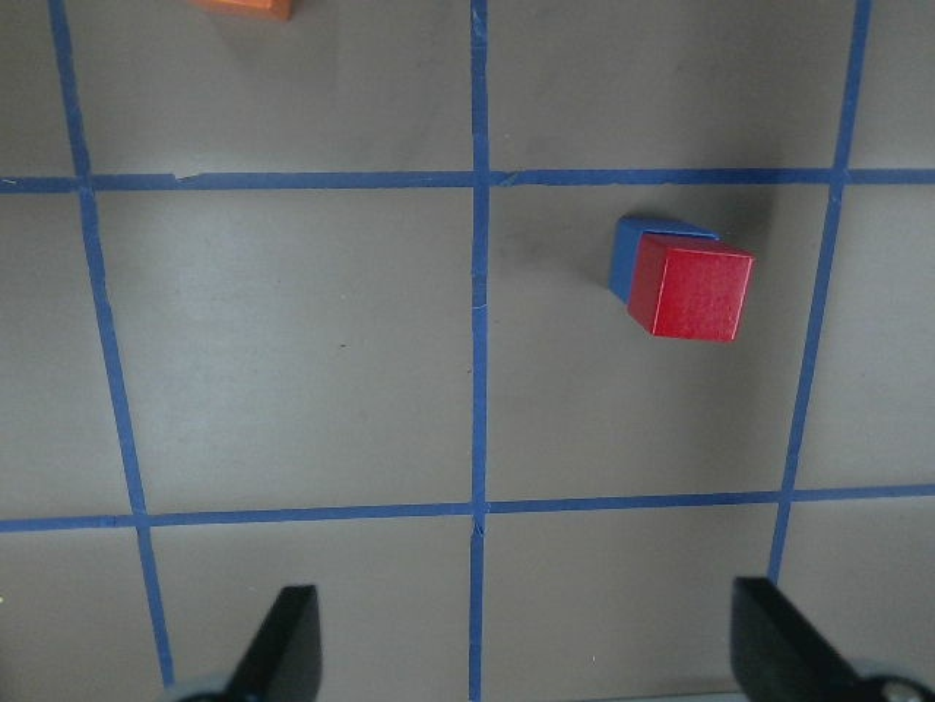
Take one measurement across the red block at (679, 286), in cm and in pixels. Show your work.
Actual size ≈ 6.2 cm
Opposite edges: (634, 278), (743, 298)
Size in the image = sqrt((743 - 634)^2 + (298 - 278)^2) = 111 px
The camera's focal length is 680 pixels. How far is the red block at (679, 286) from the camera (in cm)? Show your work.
Distance from the camera = focal length * actual size / size in the image = 680 * 6.2 / 111 = 38.0 cm
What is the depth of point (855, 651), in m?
0.579
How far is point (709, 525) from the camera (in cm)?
52.7
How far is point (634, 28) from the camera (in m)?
0.411
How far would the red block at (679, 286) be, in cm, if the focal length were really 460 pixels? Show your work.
Distance from the camera = focal length * actual size / size in the image = 460 * 6.2 / 111 = 25.7 cm
